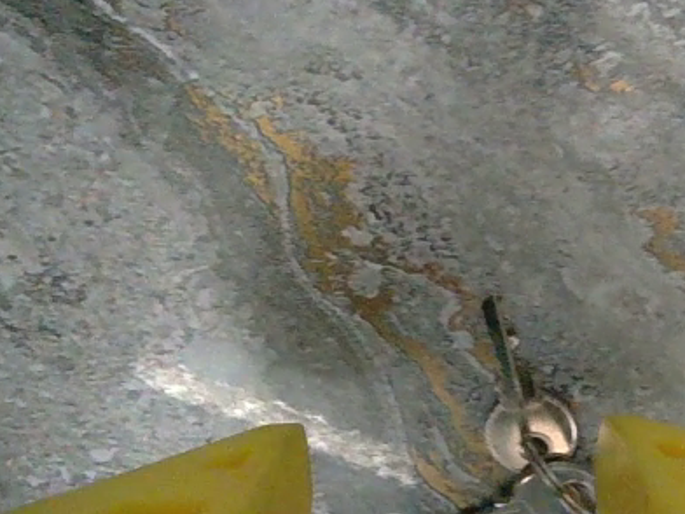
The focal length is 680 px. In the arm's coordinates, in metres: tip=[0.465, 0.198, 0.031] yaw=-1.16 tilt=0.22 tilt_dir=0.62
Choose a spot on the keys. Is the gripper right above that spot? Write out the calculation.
Keys: pixel (523, 446)
Spot straight below the gripper: (456, 400)
Error right in the picture ≈ 0.011 m
Error up in the picture ≈ -0.008 m
Picture right, in the arm's axes = (cos(yaw), sin(yaw)) = (cos(-1.16), sin(-1.16)) = (0.399, -0.917)
Picture up, in the arm's axes = (-sin(yaw), cos(yaw)) = (0.917, 0.399)
Move = error right · picture right + error up · picture up = 0.011 · (0.399, -0.917) + (-0.008) · (0.917, 0.399) = (-0.003, -0.013) m
New position = tip + move = (0.465, 0.198) + (-0.003, -0.013) = (0.462, 0.185) m
Length of the move = √((-0.003)² + (-0.013)²) = 0.013 m
Lined up (within 0.02 m)? 0.013 < 0.02, so yes
